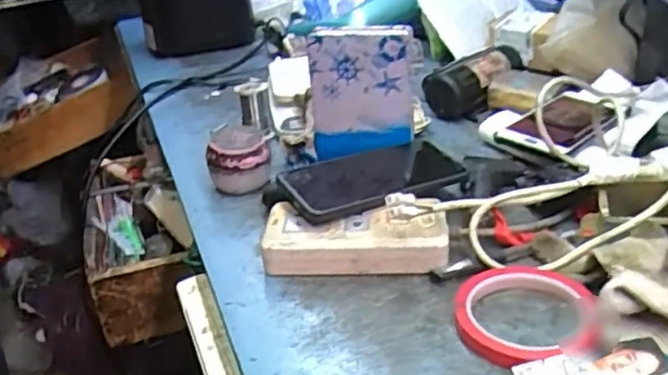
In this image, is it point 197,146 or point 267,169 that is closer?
point 267,169

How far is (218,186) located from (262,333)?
0.222m

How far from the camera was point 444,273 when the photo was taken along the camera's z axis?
1.680 feet

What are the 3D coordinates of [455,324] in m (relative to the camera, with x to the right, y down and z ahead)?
(0.086, 0.096, 0.461)

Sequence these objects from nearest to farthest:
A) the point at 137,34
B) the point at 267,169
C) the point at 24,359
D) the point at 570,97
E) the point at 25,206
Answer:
the point at 267,169 → the point at 570,97 → the point at 137,34 → the point at 24,359 → the point at 25,206

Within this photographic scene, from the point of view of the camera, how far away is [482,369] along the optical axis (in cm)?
42.7

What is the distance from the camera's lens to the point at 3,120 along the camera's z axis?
1.432m

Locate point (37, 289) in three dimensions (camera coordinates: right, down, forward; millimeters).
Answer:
(-772, 267, 1716)

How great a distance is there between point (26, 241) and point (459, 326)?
1.795 metres

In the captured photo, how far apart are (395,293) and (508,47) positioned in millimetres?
473

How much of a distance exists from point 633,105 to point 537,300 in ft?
0.989

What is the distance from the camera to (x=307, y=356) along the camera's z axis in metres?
0.452

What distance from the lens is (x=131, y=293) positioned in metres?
0.723

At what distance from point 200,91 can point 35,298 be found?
105.5 centimetres

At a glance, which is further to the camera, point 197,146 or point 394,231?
point 197,146

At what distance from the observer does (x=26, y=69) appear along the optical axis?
1601 mm

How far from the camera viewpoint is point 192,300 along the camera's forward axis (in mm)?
567

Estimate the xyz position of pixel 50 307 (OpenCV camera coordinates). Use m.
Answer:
(-0.725, 0.307, 1.682)

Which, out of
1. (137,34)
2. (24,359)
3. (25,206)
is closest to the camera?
(137,34)

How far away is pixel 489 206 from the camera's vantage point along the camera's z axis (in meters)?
0.532

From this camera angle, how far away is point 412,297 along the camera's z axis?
49.5 centimetres

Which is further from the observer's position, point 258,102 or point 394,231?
point 258,102

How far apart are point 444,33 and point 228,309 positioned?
23.60 inches
